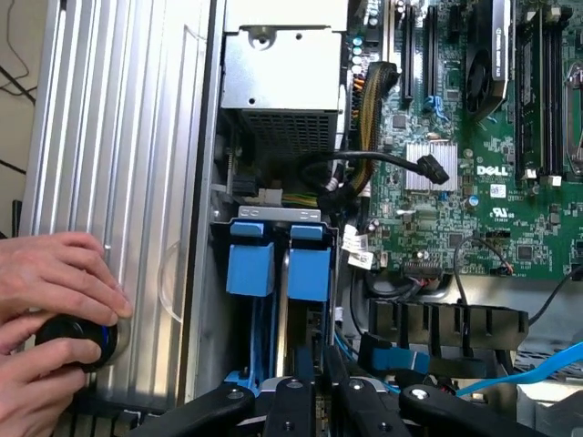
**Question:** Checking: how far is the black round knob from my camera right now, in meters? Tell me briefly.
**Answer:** Estimated at 0.309 meters.

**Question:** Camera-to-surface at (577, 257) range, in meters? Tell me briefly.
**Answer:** Maybe 0.307 meters.

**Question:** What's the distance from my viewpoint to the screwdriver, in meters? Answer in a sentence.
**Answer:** I don't see any screwdriver in this image.

